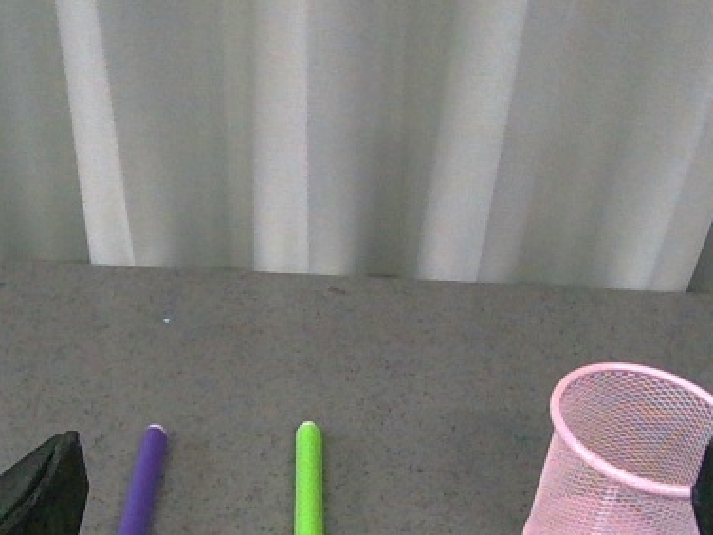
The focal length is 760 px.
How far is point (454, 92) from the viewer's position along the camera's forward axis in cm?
59.4

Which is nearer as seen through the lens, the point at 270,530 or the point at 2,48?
the point at 270,530

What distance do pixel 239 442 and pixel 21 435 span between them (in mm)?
137

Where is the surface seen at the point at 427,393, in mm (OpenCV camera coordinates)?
(49, 88, 526)

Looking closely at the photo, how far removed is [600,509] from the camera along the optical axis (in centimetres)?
34.5

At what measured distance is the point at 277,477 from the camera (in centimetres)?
44.3

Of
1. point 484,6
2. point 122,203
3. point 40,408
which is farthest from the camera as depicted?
point 122,203

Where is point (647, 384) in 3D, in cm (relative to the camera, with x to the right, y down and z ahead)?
(15.0, 6.1, 39.7)

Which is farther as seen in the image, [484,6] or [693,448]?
[484,6]

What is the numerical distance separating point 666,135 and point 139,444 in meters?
0.461

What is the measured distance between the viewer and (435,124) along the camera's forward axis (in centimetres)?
62.1

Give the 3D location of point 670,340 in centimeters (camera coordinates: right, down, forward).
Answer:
(24.9, 5.9, 61.3)

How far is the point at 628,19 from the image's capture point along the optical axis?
59.9cm

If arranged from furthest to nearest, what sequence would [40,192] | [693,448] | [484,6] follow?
1. [40,192]
2. [484,6]
3. [693,448]

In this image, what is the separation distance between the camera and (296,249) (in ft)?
2.114

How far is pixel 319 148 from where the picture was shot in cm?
59.5

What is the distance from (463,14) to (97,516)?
423 mm

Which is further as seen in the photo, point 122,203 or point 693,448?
point 122,203

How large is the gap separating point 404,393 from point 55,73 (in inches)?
14.62

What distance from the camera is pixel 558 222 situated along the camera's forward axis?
0.680 m

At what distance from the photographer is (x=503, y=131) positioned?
59.5 centimetres

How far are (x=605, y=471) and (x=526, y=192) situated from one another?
344 millimetres

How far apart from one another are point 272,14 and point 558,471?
0.371 meters
